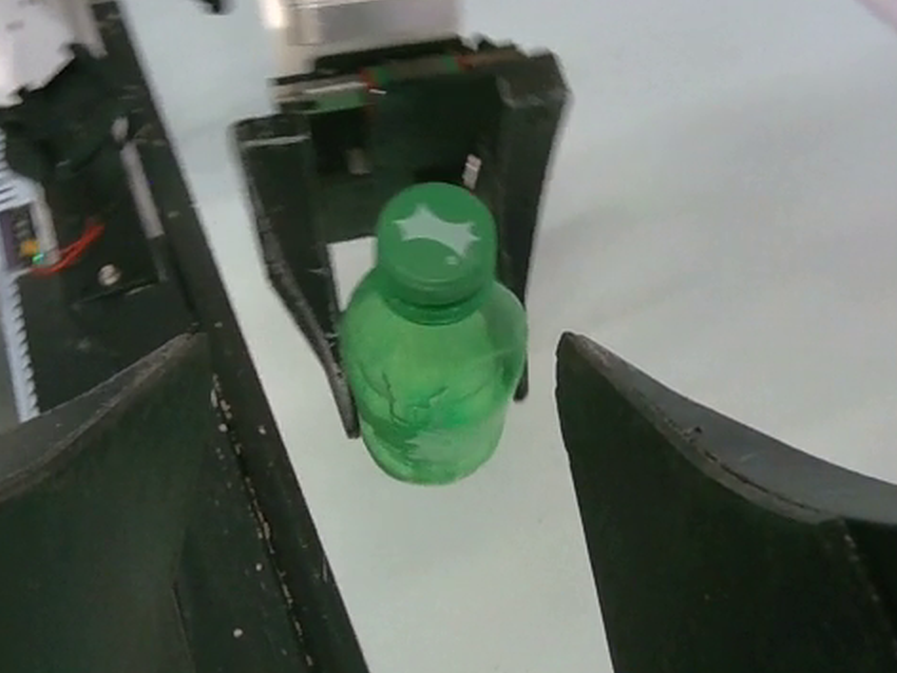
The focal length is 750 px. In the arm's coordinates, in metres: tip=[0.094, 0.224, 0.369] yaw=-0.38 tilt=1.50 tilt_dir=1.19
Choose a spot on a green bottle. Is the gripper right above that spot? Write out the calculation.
Green bottle: at (430, 324)
Where the gripper would land: (382, 634)
Error right in the picture: about 0.013 m
Error up in the picture: about 0.025 m
Picture right, in the arm's axes = (cos(yaw), sin(yaw)) = (cos(-0.38), sin(-0.38)) = (0.929, -0.371)
Picture up, in the arm's axes = (-sin(yaw), cos(yaw)) = (0.371, 0.929)
Move = error right * picture right + error up * picture up = 0.013 * (0.929, -0.371) + 0.025 * (0.371, 0.929) = (0.021, 0.018) m
Goal = tip + move = (0.094, 0.224) + (0.021, 0.018) = (0.115, 0.242) m
Length of the move = sqrt(0.021^2 + 0.018^2) = 0.028 m
Lined up (within 0.02 m)? 0.028 >= 0.02, so no
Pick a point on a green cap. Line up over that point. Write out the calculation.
Green cap: at (436, 238)
Where the gripper would land: (382, 634)
Error right in the picture: about 0.014 m
Error up in the picture: about 0.033 m
Picture right, in the arm's axes = (cos(yaw), sin(yaw)) = (cos(-0.38), sin(-0.38)) = (0.929, -0.371)
Picture up, in the arm's axes = (-sin(yaw), cos(yaw)) = (0.371, 0.929)
Move = error right * picture right + error up * picture up = 0.014 * (0.929, -0.371) + 0.033 * (0.371, 0.929) = (0.025, 0.025) m
Goal = tip + move = (0.094, 0.224) + (0.025, 0.025) = (0.119, 0.249) m
Length of the move = sqrt(0.025^2 + 0.025^2) = 0.035 m
Lined up to begin with (within 0.02 m)? 0.035 >= 0.02, so no
